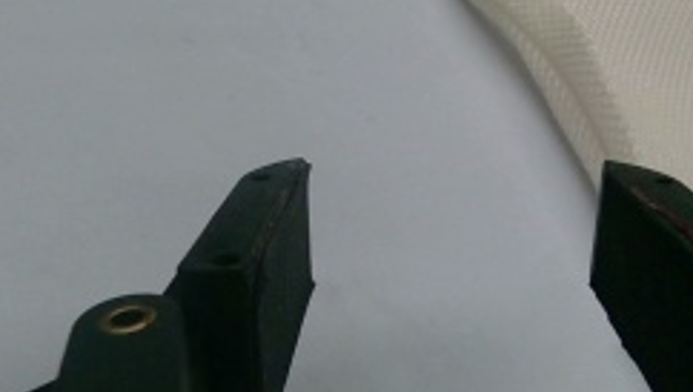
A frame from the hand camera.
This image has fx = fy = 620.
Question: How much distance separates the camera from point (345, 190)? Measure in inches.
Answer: 8.4

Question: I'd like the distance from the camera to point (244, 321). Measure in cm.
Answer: 7.4

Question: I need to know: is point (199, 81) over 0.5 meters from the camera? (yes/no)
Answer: No

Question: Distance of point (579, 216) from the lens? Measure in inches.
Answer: 8.7

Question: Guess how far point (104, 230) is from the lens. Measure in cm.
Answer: 19.4

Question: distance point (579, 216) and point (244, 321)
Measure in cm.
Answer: 17.7

